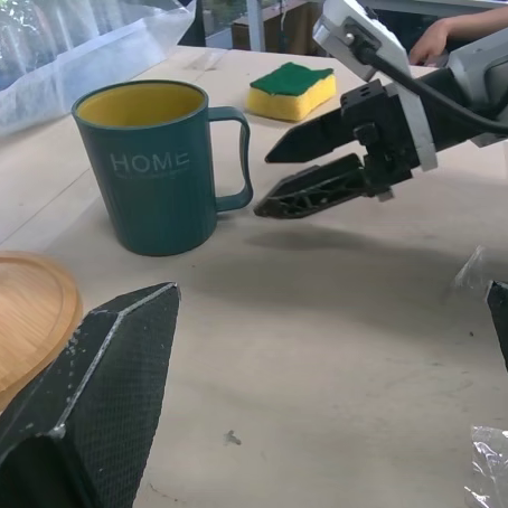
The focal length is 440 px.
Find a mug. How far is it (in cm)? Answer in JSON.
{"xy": [159, 167], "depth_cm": 25.6}
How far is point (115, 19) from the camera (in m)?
0.511
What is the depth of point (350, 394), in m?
0.215
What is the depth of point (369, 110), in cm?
24.2
